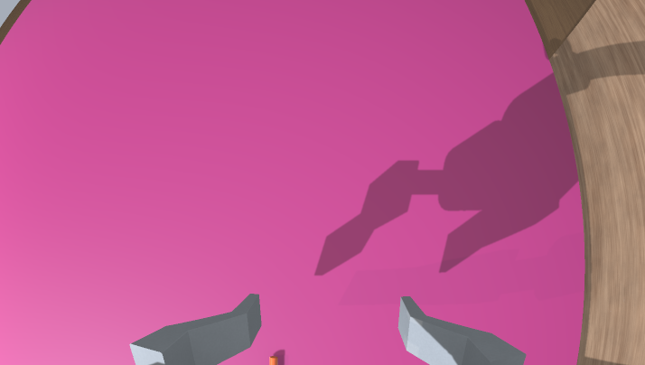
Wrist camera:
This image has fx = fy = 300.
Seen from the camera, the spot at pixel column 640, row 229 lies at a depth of 27.5 centimetres.
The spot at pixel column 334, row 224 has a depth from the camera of 15.5 centimetres.
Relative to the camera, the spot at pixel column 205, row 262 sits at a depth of 15.1 centimetres.
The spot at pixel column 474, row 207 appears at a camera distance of 15.3 centimetres.
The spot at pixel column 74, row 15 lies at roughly 25.0 centimetres from the camera.
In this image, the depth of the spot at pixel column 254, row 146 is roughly 17.1 centimetres.
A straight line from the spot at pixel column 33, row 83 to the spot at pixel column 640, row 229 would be 88.3 centimetres long.
